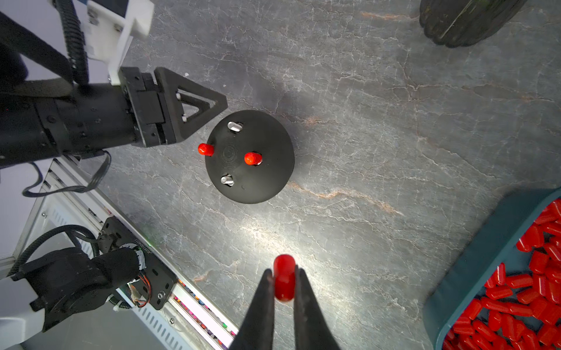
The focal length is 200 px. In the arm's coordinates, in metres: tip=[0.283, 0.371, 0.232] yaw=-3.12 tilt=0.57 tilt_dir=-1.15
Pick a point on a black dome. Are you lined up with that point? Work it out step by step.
Black dome: pixel (258, 181)
Spot straight below the gripper: (283, 282)
Offset right in the picture ~ -0.059 m
Offset up in the picture ~ 0.046 m
Picture right, in the arm's axes = (cos(yaw), sin(yaw)) = (cos(-3.12), sin(-3.12)) = (-1.000, -0.022)
Picture up, in the arm's axes = (-sin(yaw), cos(yaw)) = (0.022, -1.000)
Move = offset right * picture right + offset up * picture up = -0.059 * (-1.000, -0.022) + 0.046 * (0.022, -1.000) = (0.060, -0.045) m
Target = tip + move = (0.283, 0.371) + (0.060, -0.045) = (0.343, 0.326) m
Length of the move = sqrt(0.060**2 + (-0.045)**2) = 0.075 m
Lined up (within 0.02 m)? 0.075 >= 0.02, so no
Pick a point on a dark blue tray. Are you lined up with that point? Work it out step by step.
Dark blue tray: pixel (486, 242)
Spot straight below the gripper: (283, 282)
Offset right in the picture ~ 0.196 m
Offset up in the picture ~ -0.019 m (as if seen from straight overhead; perspective puts the point's pixel above the landing spot)
Picture right, in the arm's axes = (cos(yaw), sin(yaw)) = (cos(-3.12), sin(-3.12)) = (-1.000, -0.022)
Picture up, in the arm's axes = (-sin(yaw), cos(yaw)) = (0.022, -1.000)
Move = offset right * picture right + offset up * picture up = 0.196 * (-1.000, -0.022) + (-0.019) * (0.022, -1.000) = (-0.196, 0.015) m
Target = tip + move = (0.283, 0.371) + (-0.196, 0.015) = (0.087, 0.386) m
Length of the move = sqrt((-0.196)**2 + 0.015**2) = 0.197 m
Lined up (within 0.02 m)? 0.197 >= 0.02, so no
